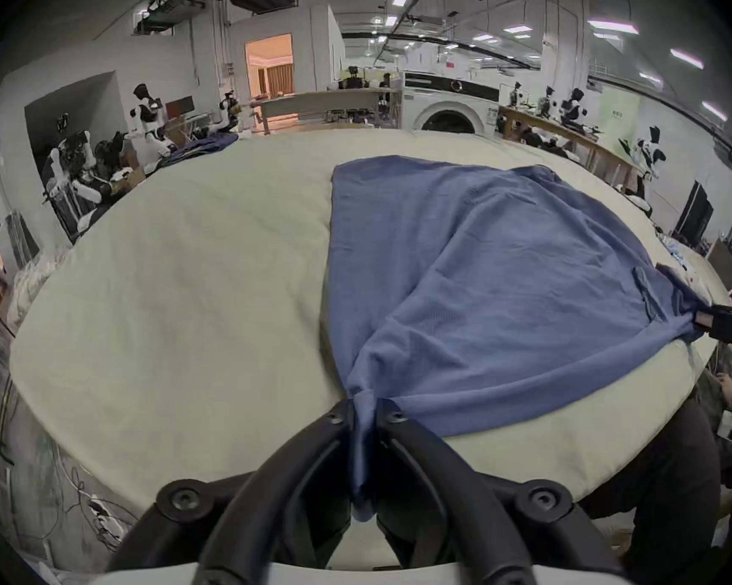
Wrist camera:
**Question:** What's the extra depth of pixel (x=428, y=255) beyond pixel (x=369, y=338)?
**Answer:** 6.4 centimeters.

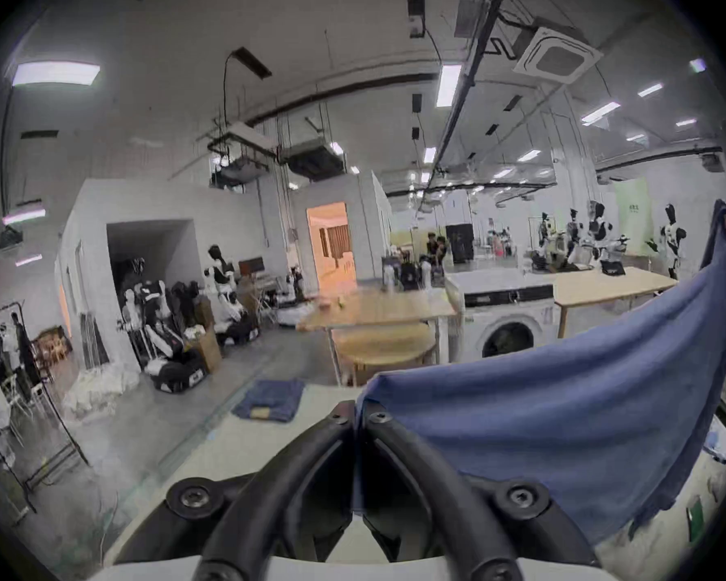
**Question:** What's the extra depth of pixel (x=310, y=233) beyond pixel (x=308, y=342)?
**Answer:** 320.4 centimeters.

